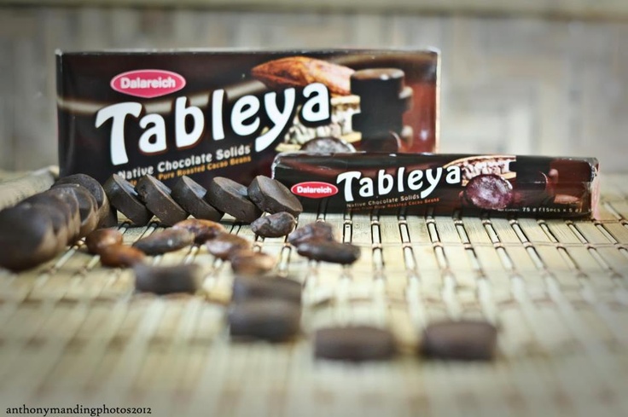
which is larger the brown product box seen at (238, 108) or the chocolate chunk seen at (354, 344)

the brown product box

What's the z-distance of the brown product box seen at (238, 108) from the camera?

approx. 51.3 cm

